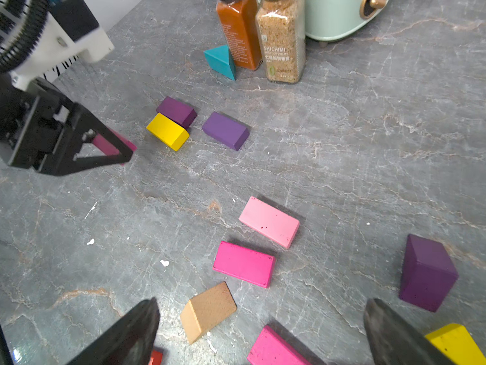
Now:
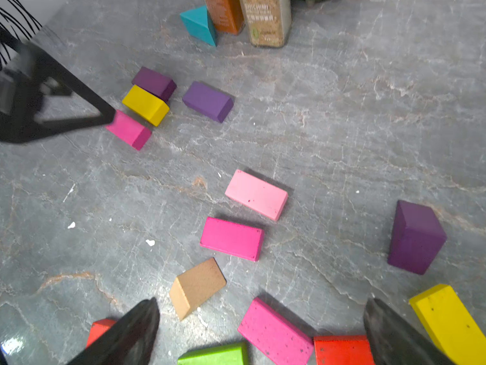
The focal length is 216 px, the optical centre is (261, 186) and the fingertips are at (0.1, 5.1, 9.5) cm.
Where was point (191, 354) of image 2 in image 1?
out of view
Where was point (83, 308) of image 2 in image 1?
[95, 325]
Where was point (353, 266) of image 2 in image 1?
[364, 299]
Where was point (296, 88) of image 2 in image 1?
[309, 121]
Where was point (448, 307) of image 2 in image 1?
[462, 348]
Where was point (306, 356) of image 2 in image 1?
out of view
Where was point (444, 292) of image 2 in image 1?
[458, 332]
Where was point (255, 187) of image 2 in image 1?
[268, 214]
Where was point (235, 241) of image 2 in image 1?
[247, 266]
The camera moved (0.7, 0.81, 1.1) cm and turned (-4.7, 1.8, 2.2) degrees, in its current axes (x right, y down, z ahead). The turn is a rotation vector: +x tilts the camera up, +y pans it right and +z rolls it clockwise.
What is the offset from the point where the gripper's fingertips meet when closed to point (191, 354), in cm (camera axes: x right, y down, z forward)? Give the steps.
Same point in image 1: out of view, so can't triangulate
Depth by eye ≈ 19.4 cm
Right of the camera ≈ -6.3 cm
Down from the camera ≈ 14.0 cm
Offset = (right, down, depth) − fingertips = (-6.3, 14.0, 19.4) − (0.1, 5.1, 9.5) = (-6.4, 8.9, 9.9) cm
If I closed now, would that point be between the fingertips? no
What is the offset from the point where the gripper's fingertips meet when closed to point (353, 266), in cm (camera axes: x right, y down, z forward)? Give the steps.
Same point in image 1: (364, 299)
Lens distortion: small
With the camera's turn undone = (364, 299) rotated by (4.7, -1.8, -2.2) degrees = (356, 272)
Shift in y = 272 − 266 = 6 px, too small to triangulate
Depth by eye ≈ 19.9 cm
Right of the camera ≈ 8.5 cm
Down from the camera ≈ 6.9 cm
Offset = (right, down, depth) − fingertips = (8.5, 6.9, 19.9) − (0.1, 5.1, 9.5) = (8.4, 1.8, 10.4) cm
If I closed now, would that point be between the fingertips? no
